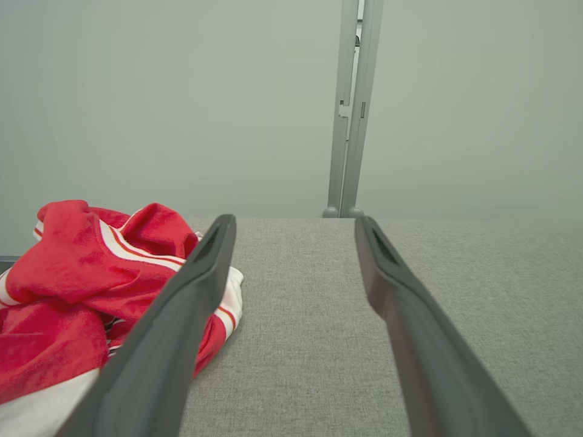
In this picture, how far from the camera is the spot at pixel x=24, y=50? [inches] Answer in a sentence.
The spot at pixel x=24, y=50 is at a depth of 23.9 inches.
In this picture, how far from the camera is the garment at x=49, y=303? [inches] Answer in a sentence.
The garment at x=49, y=303 is at a depth of 7.6 inches.
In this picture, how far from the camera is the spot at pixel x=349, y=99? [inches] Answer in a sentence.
The spot at pixel x=349, y=99 is at a depth of 25.9 inches.
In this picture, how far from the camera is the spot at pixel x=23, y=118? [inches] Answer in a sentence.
The spot at pixel x=23, y=118 is at a depth of 26.5 inches.
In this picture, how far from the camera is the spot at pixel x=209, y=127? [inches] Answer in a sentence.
The spot at pixel x=209, y=127 is at a depth of 27.1 inches.
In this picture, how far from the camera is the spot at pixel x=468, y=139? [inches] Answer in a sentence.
The spot at pixel x=468, y=139 is at a depth of 27.5 inches.
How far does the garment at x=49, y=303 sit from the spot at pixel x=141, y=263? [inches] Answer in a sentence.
A straight line from the spot at pixel x=141, y=263 to the garment at x=49, y=303 would be 2.4 inches long.
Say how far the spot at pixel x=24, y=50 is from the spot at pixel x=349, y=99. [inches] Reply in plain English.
Straight-line distance, the spot at pixel x=24, y=50 to the spot at pixel x=349, y=99: 28.8 inches.
